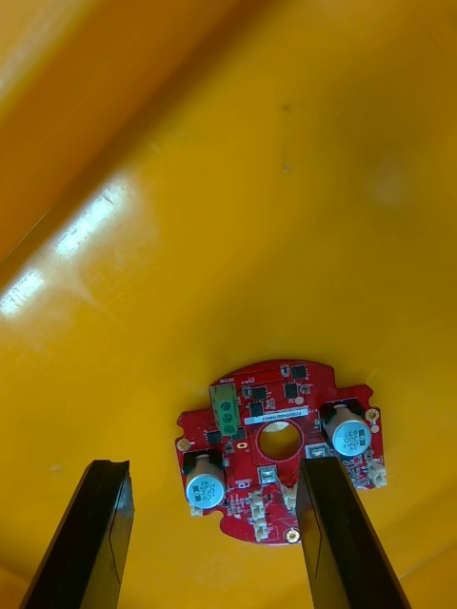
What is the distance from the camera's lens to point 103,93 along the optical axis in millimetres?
124

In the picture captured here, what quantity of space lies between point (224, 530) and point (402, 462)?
92 millimetres

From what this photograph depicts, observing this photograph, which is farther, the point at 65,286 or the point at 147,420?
the point at 147,420

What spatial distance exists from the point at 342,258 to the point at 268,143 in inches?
2.06

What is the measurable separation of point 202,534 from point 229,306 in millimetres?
126

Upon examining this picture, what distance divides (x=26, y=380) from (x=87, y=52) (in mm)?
126

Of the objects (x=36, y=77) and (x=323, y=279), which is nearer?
(x=36, y=77)

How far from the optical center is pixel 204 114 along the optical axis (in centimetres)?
12.8

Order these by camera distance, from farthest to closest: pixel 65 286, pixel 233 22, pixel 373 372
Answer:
1. pixel 373 372
2. pixel 65 286
3. pixel 233 22

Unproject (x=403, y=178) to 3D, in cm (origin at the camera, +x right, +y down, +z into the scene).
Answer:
(6.8, -4.4, 13.8)

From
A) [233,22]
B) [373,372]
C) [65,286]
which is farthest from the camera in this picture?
[373,372]

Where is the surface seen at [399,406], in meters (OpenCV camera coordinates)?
(0.083, 0.052, 0.172)

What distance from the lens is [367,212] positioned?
0.465 ft

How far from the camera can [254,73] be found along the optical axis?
0.125m

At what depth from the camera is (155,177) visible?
0.134m

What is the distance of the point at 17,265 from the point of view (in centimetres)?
14.1

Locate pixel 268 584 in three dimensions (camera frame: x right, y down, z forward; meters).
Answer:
(0.028, 0.161, 0.206)

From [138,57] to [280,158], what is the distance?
0.058 m

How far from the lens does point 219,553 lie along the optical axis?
0.644 feet

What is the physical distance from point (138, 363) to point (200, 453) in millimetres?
48

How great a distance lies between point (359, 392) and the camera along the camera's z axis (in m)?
0.162

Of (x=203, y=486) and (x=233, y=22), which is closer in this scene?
(x=233, y=22)

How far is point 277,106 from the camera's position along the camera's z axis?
128 mm
